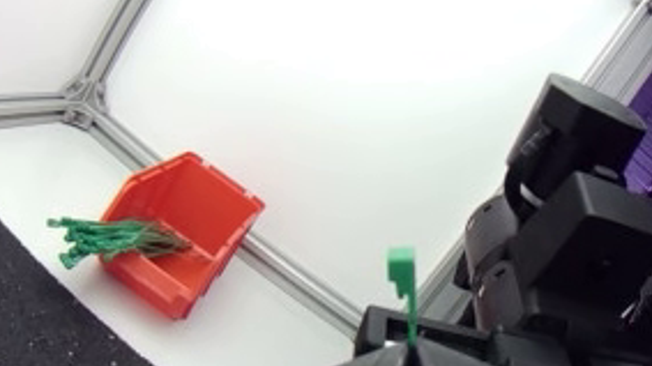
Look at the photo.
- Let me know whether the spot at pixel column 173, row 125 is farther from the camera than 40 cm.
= Yes
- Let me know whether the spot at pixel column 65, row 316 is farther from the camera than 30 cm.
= Yes
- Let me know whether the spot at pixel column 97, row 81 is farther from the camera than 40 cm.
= Yes
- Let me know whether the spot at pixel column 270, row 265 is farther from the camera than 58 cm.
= Yes
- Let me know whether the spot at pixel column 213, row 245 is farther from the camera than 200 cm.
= No
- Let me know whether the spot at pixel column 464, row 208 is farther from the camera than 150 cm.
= No
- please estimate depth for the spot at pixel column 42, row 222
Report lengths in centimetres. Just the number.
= 59.9
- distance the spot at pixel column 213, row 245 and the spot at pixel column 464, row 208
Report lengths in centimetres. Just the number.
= 39.2
